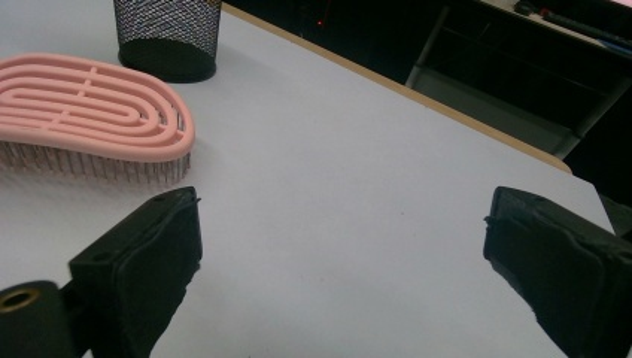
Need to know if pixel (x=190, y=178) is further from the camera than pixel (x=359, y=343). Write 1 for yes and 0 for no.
1
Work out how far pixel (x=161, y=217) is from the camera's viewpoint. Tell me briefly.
That's 7.4 centimetres.
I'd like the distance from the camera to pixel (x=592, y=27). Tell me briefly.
Roughly 130.4 centimetres from the viewpoint.
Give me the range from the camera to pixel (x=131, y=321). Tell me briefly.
6.1 centimetres from the camera.
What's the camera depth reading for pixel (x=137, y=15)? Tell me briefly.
Estimated at 24.4 centimetres.
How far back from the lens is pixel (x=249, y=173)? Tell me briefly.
21.4 centimetres from the camera.
